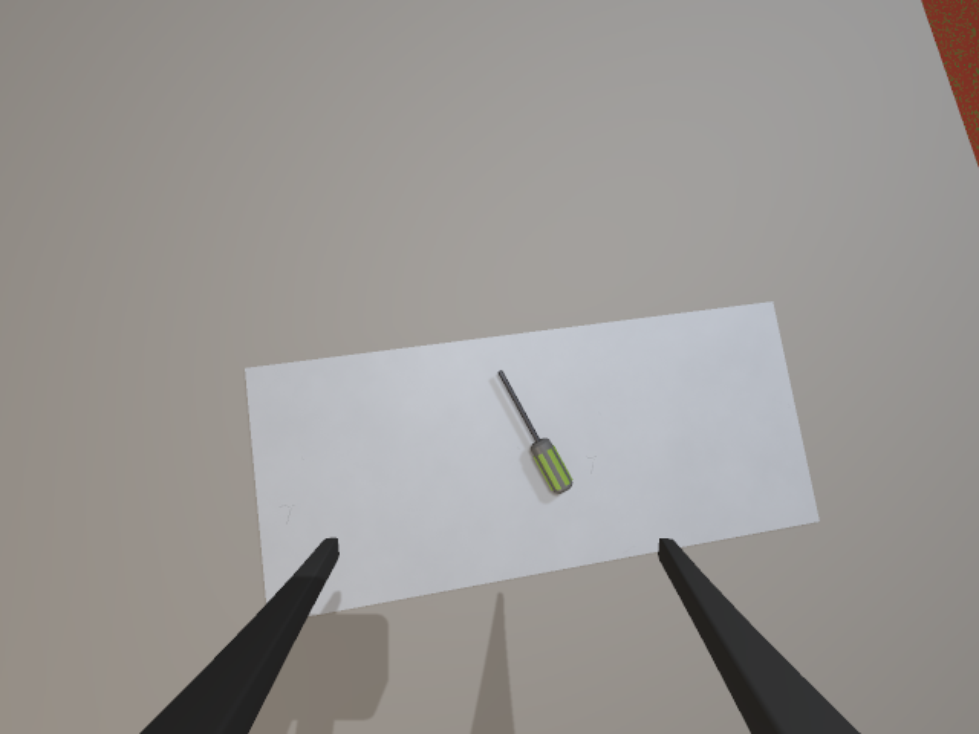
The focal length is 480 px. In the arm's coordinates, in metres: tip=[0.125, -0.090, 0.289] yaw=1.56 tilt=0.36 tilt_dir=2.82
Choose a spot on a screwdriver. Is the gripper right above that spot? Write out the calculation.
Screwdriver: at (543, 451)
Where the gripper would land: (459, 463)
Error right in the picture: about 0.075 m
Error up in the picture: about 0.011 m
Picture right, in the arm's axes = (cos(yaw), sin(yaw)) = (cos(1.56), sin(1.56)) = (0.011, 1.000)
Picture up, in the arm's axes = (-sin(yaw), cos(yaw)) = (-1.000, 0.011)
Move = error right * picture right + error up * picture up = 0.075 * (0.011, 1.000) + 0.011 * (-1.000, 0.011) = (-0.010, 0.075) m
Target = tip + move = (0.125, -0.090) + (-0.010, 0.075) = (0.115, -0.015) m
Distance to move = sqrt((-0.010)^2 + 0.075^2) = 0.076 m
Lined up (within 0.02 m)? 0.076 >= 0.02, so no
